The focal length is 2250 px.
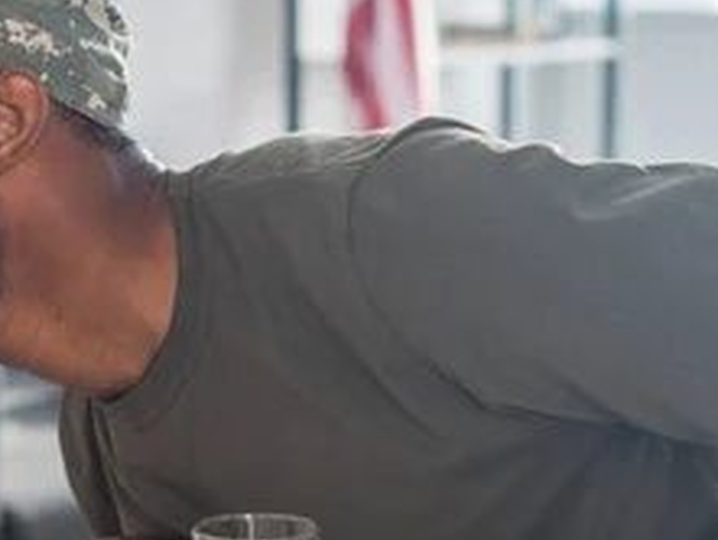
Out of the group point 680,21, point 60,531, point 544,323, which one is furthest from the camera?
point 680,21

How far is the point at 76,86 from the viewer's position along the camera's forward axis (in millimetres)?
1587

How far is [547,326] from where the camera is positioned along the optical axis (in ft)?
4.70

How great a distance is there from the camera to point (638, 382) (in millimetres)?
1424

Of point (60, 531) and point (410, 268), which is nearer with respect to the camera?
point (410, 268)

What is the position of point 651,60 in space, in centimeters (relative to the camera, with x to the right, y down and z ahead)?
(80, -57, 623)

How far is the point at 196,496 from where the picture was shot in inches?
61.6

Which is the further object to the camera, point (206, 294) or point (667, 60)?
point (667, 60)

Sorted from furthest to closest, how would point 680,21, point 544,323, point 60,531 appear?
point 680,21 > point 60,531 > point 544,323

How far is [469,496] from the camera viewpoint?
1510mm

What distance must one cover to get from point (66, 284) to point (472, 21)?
179 inches

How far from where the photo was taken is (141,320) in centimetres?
157

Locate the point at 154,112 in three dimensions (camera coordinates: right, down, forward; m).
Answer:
(-0.45, -0.35, 4.95)

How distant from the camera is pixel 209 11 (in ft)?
16.8

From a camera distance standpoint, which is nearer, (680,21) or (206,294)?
(206,294)

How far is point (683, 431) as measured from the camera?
1.44 m

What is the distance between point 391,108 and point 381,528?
11.8ft

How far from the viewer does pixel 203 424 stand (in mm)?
1537

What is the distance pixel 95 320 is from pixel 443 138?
10.9 inches

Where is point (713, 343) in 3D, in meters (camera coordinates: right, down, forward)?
(0.22, 0.05, 1.41)

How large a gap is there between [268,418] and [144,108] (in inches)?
135

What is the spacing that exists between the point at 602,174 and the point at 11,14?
0.43 meters

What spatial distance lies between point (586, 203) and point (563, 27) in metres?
4.76
